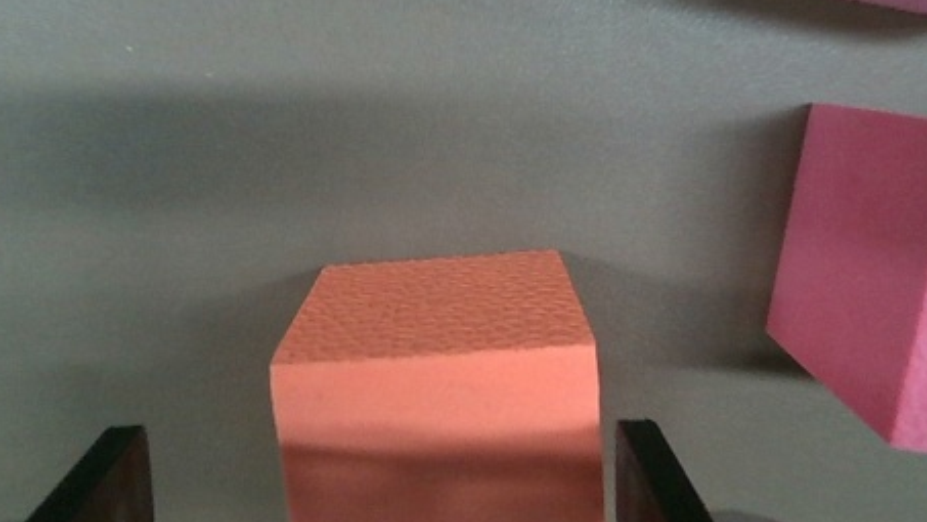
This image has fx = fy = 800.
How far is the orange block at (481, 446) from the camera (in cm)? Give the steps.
Actual span ≈ 5.5 cm
Edge pixels: (284, 457), (601, 440)
Span in the image = √((601 − 284)² + (457 − 440)²) = 317 px
Depth = focal length × actual span / span in the image = 800 × 5.5 / 317 = 13.9 cm
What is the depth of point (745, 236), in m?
0.194
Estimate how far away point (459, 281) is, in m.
0.179
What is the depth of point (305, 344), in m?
0.148
